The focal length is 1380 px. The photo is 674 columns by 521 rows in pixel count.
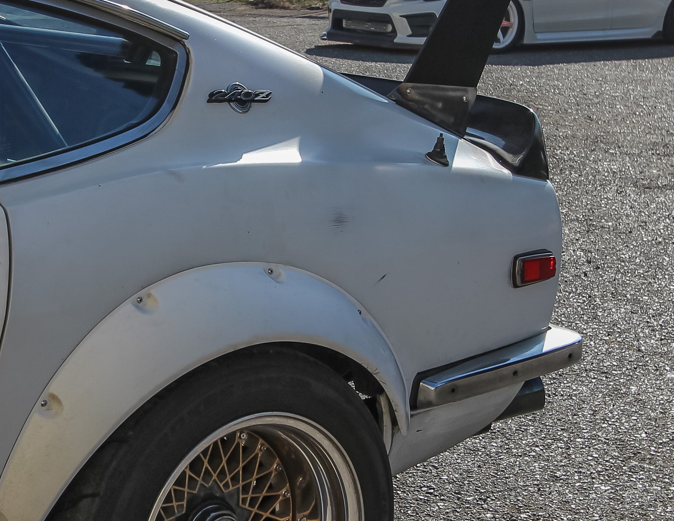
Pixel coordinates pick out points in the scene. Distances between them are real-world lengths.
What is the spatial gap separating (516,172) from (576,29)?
12529mm

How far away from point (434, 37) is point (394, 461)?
1110 mm

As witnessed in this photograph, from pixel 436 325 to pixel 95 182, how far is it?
98cm

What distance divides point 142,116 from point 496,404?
1.25 m

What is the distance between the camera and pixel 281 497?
9.84 feet

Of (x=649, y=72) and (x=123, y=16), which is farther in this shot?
(x=649, y=72)

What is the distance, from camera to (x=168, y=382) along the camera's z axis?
263 cm

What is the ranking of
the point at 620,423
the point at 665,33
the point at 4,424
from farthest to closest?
the point at 665,33, the point at 620,423, the point at 4,424

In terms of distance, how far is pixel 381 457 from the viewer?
3039mm

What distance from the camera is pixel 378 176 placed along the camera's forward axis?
3092mm

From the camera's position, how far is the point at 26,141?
2632 millimetres

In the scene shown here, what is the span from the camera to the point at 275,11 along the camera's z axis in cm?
2066

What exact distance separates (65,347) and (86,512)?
0.32m

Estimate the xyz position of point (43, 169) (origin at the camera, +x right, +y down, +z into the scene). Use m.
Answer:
(-0.56, -0.17, 2.61)

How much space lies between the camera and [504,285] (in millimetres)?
3428

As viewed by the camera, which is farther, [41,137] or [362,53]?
[362,53]

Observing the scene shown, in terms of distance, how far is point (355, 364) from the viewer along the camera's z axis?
9.95 feet

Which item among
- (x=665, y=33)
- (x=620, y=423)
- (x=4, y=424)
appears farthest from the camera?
(x=665, y=33)

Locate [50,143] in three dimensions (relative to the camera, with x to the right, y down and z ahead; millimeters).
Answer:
(-554, -226, 2661)

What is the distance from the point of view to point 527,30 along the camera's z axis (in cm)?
1542

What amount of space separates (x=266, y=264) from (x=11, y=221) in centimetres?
57

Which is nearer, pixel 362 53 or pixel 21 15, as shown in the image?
pixel 21 15

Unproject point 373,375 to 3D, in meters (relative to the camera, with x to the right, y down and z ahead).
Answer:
(0.08, 0.26, 3.06)
